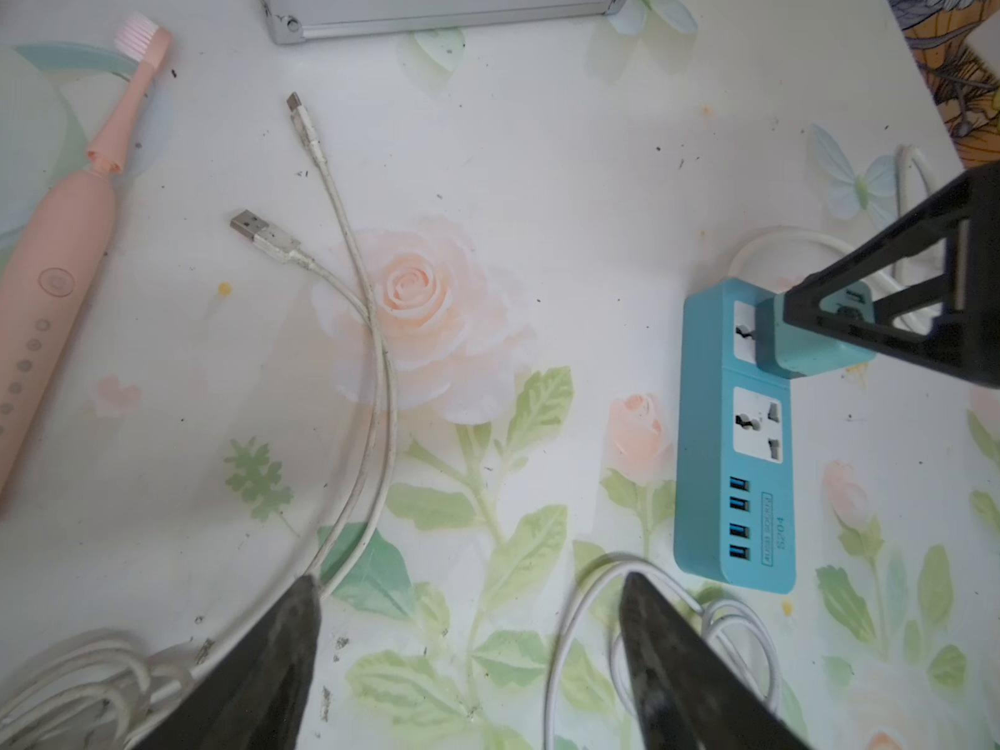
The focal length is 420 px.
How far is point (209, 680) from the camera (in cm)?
6.3
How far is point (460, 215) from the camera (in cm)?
24.7
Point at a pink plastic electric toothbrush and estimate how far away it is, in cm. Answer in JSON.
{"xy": [18, 337], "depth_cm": 16.0}
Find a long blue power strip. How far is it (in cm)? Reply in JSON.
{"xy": [725, 520], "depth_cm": 21.5}
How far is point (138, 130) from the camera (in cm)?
20.8
